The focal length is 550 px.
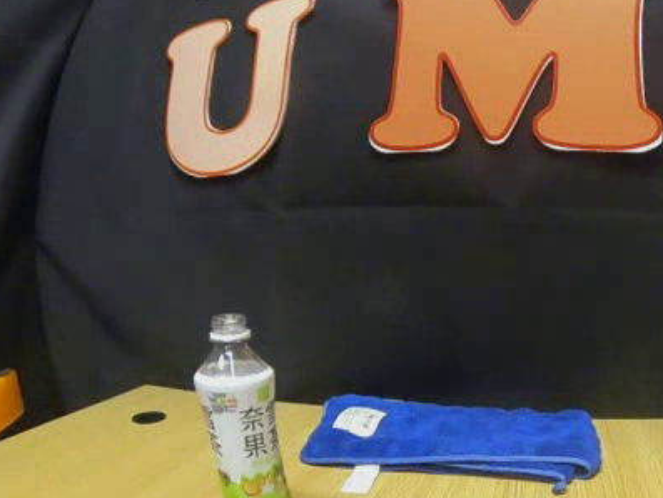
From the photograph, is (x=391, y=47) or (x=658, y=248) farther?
(x=391, y=47)

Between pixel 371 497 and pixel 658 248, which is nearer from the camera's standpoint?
pixel 371 497

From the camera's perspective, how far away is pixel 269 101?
776 mm

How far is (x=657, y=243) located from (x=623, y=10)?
0.349 m

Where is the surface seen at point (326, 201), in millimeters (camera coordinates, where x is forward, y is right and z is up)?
(753, -9, 74)

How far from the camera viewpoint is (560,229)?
61.4cm

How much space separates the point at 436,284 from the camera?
2.274 feet

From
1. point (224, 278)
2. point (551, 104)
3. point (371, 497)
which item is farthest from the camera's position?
point (224, 278)

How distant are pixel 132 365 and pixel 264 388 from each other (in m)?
0.553

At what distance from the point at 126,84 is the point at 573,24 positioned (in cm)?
69.9

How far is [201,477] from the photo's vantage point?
1.792 ft

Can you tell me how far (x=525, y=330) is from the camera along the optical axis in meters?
0.645

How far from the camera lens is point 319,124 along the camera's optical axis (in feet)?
2.457

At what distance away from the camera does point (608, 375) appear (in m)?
0.598

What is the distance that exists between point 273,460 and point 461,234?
422 mm

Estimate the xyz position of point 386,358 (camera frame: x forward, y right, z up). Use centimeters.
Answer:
(73.6, 7.4, -17.1)

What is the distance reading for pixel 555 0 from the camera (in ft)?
1.941

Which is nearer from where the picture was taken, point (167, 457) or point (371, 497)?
point (371, 497)

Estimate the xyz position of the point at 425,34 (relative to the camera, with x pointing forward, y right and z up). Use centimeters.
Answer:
(67.2, 10.0, 32.8)

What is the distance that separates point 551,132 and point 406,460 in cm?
46.9

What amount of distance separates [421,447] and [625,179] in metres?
0.431

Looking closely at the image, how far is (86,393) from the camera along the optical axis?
0.821 metres

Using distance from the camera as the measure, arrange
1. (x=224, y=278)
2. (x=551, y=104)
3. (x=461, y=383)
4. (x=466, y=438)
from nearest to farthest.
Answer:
1. (x=466, y=438)
2. (x=551, y=104)
3. (x=461, y=383)
4. (x=224, y=278)
